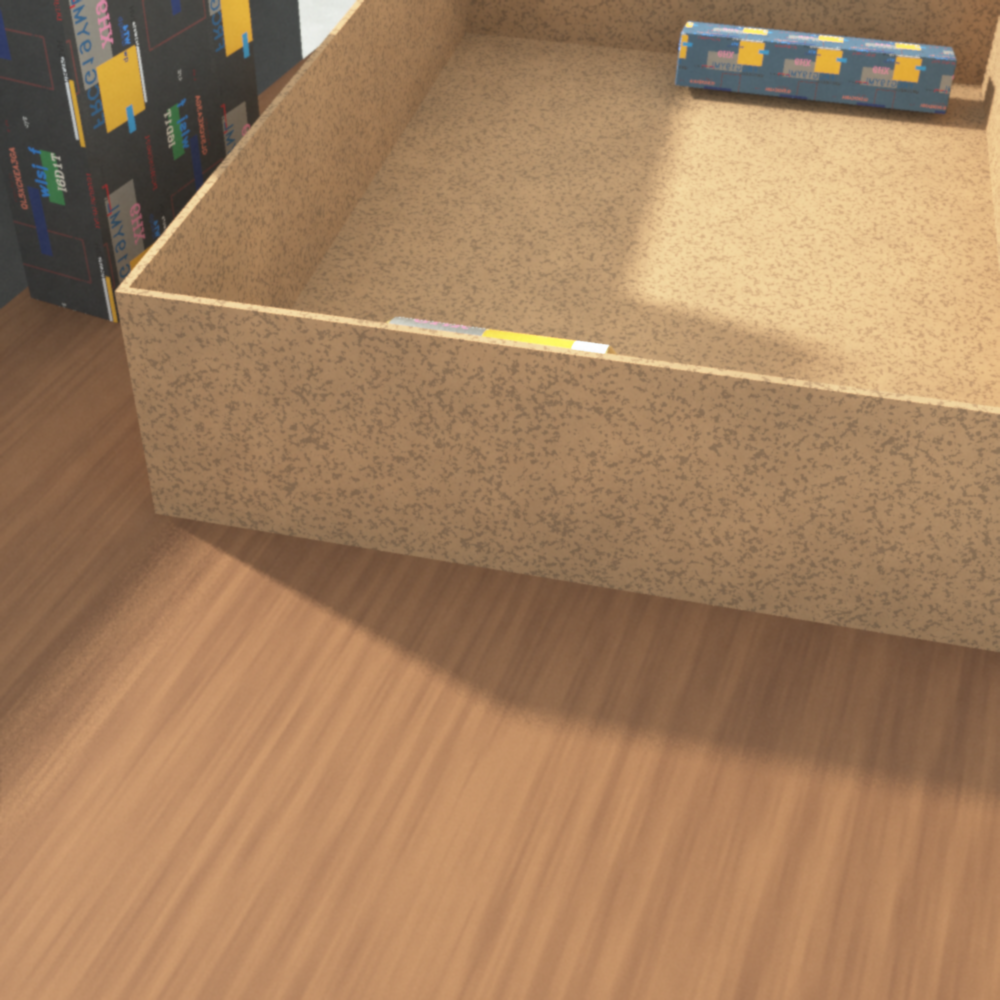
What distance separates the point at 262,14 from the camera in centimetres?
120.1

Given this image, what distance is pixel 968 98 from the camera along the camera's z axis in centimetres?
102.5

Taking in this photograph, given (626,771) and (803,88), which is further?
(803,88)

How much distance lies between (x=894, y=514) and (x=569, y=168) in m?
0.441

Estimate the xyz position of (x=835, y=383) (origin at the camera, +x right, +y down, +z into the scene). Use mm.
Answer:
(177, -61, 744)

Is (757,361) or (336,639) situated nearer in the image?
(336,639)

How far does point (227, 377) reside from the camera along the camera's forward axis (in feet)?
1.959

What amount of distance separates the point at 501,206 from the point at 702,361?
0.201 m

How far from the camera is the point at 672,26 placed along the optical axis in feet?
3.496

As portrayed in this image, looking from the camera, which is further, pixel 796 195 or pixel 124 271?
pixel 796 195

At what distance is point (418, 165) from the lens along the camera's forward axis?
0.928 m

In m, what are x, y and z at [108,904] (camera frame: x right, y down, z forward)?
(-0.137, 0.142, 0.496)

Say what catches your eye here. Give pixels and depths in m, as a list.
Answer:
- box (816, 67): 0.987 m

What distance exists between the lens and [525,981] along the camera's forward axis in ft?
1.560

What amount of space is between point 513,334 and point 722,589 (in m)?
0.150

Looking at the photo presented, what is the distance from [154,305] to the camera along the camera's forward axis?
1.908 feet

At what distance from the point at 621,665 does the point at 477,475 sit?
10.0cm

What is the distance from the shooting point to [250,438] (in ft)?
2.021
